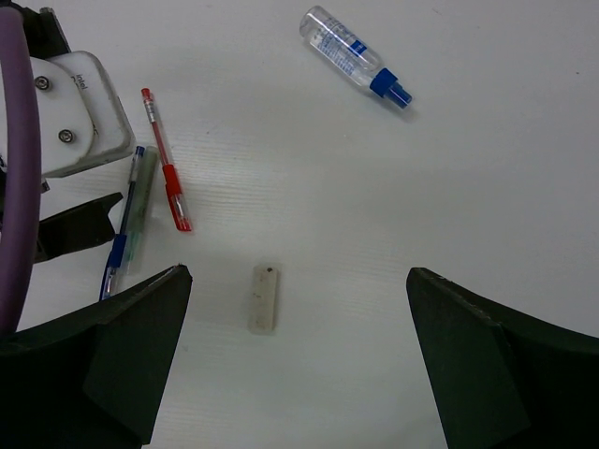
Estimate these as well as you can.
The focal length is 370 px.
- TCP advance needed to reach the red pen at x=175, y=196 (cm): 15.0
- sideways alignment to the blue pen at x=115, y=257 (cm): 15.8 left
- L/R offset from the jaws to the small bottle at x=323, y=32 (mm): 23 right
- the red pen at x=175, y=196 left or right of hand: left
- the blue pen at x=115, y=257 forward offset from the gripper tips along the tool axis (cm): 10.3
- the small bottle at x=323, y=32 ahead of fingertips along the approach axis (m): 0.277
